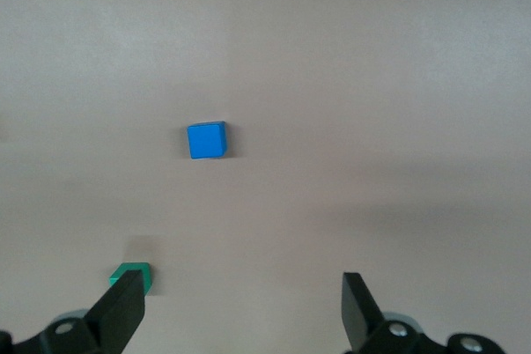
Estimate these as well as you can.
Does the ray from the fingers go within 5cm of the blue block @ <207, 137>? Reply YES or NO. NO
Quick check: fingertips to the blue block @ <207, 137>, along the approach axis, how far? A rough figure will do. About 35cm
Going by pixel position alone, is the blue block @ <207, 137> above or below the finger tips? Above
